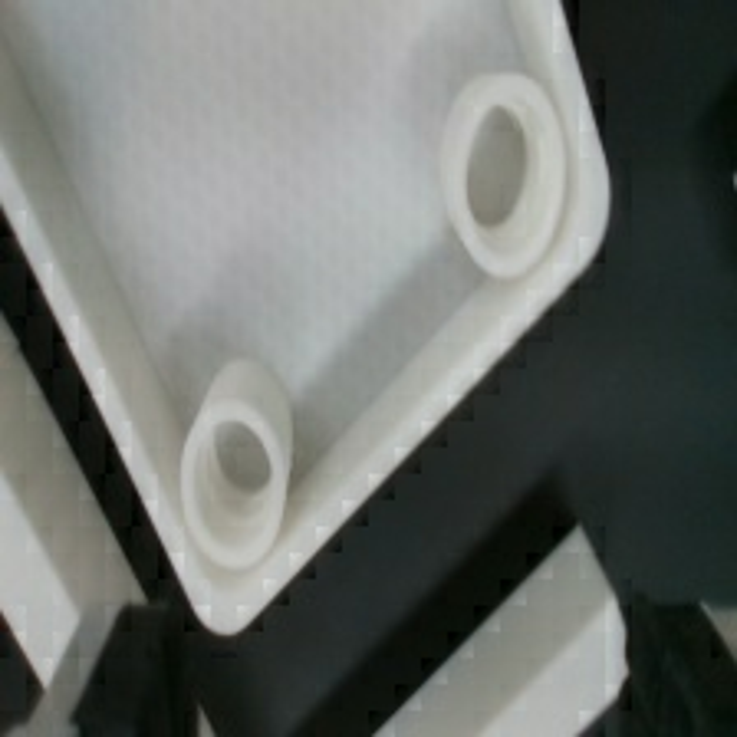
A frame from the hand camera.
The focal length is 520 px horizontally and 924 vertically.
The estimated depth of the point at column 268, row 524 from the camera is 167 mm.
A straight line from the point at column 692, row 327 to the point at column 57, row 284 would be 216 mm long.
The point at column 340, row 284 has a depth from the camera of 186 mm.
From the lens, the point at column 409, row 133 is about 178 mm away.
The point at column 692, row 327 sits 196 mm from the camera.
